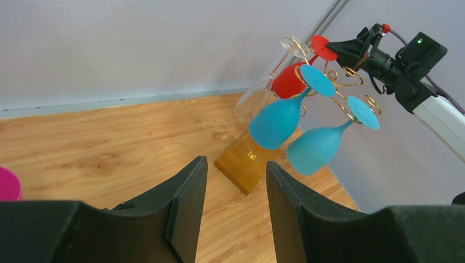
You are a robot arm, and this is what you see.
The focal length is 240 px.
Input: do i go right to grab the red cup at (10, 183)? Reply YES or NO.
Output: NO.
